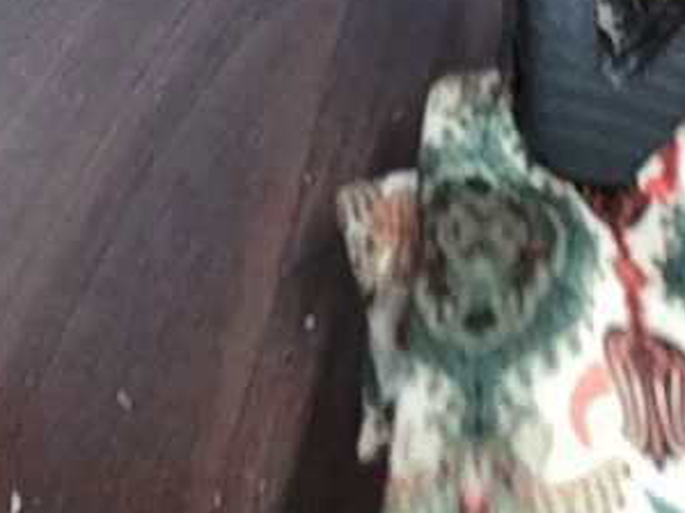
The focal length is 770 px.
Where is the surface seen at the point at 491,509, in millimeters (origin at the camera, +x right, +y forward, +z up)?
(14, 71, -25)

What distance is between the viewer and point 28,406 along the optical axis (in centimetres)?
12.7

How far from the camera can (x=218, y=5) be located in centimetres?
16.2

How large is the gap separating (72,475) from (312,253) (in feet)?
0.181

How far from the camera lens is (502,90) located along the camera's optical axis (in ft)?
0.338

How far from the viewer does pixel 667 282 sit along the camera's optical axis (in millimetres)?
85

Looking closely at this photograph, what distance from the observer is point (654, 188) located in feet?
0.307

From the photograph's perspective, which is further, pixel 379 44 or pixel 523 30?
pixel 379 44

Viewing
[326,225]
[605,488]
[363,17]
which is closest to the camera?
[605,488]

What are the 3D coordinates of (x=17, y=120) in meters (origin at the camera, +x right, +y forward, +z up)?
(-0.073, 0.159, 0.029)

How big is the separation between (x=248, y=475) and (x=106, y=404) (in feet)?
0.093

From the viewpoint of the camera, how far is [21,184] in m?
0.150

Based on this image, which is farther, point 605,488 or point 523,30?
point 523,30

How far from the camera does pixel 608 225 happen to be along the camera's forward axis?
0.090m

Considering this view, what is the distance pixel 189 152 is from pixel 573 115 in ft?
0.255

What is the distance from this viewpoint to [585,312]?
8.1 cm

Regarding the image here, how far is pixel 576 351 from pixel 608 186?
2.8 cm

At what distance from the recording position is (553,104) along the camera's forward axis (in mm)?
93

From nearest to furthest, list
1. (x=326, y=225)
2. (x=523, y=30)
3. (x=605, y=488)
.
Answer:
(x=605, y=488), (x=523, y=30), (x=326, y=225)

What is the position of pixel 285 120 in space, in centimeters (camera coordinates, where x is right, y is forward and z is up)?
(-1.1, 14.3, 2.5)

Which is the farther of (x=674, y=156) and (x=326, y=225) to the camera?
(x=326, y=225)

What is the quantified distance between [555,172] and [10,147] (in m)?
0.116
